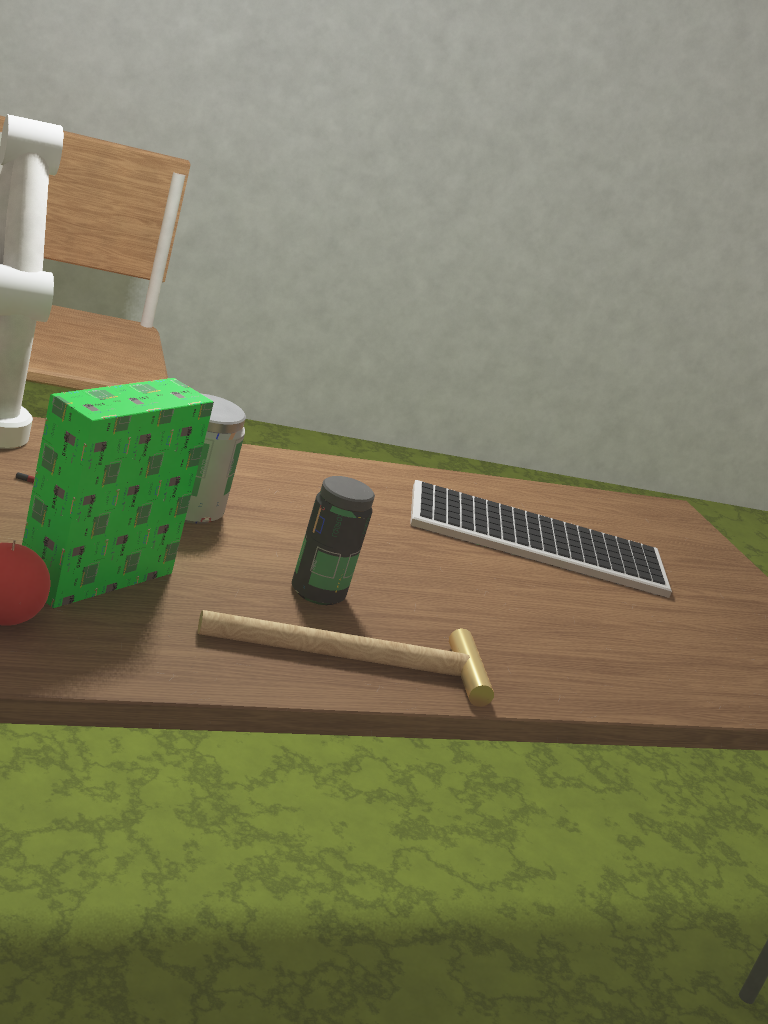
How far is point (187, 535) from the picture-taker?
1.514 metres

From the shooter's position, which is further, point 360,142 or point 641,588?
point 360,142

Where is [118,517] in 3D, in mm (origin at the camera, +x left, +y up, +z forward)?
(265, -5, 1308)

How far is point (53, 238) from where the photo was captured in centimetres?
289.5

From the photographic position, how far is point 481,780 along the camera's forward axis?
2593mm

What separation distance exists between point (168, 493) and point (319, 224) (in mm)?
2488

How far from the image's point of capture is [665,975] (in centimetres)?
223.0

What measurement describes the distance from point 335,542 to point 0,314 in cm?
48.1

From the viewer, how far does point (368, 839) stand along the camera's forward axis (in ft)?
7.647

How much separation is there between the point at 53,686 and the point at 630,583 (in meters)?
0.832

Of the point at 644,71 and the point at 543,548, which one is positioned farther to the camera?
the point at 644,71

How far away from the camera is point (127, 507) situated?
131.2 cm

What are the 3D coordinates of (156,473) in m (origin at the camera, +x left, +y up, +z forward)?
(0.230, 0.039, 1.323)

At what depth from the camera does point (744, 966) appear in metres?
2.310

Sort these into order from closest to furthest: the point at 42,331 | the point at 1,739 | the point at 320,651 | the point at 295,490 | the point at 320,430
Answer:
the point at 320,651 → the point at 295,490 → the point at 1,739 → the point at 42,331 → the point at 320,430

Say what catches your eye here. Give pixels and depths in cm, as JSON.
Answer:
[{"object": "jar", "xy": [333, 540], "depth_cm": 141.6}, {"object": "box", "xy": [114, 485], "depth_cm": 128.1}]

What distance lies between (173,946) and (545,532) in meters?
0.849

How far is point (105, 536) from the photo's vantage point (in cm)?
130.6
